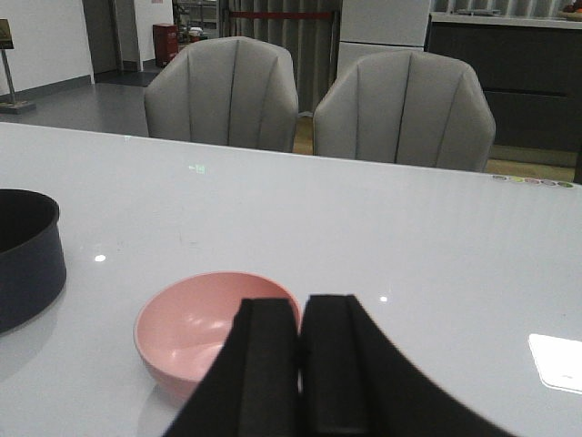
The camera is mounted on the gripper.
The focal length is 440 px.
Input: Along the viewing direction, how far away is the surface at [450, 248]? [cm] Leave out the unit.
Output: 59.4
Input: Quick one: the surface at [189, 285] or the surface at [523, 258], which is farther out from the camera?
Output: surface at [523, 258]
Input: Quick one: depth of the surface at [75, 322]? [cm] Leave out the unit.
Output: 44.5
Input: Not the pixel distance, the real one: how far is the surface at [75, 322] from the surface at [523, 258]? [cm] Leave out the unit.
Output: 53.1
